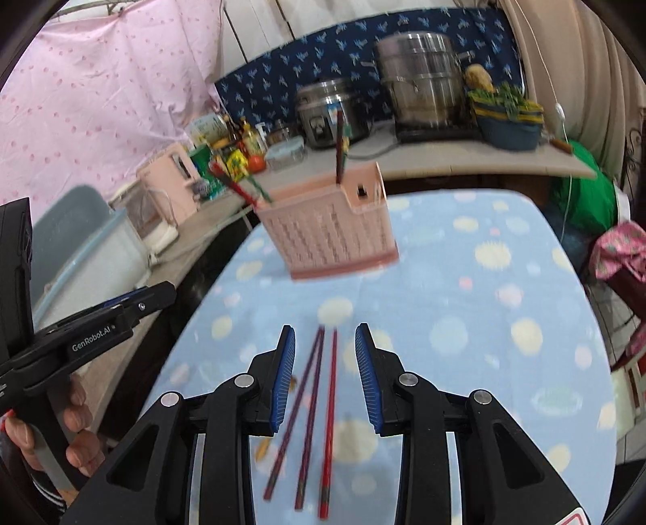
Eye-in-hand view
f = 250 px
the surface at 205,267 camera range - 703 millimetres.
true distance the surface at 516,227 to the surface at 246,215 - 745 millimetres.
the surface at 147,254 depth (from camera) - 510 millimetres.
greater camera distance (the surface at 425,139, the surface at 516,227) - The surface at 425,139.
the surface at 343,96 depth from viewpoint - 721 millimetres.
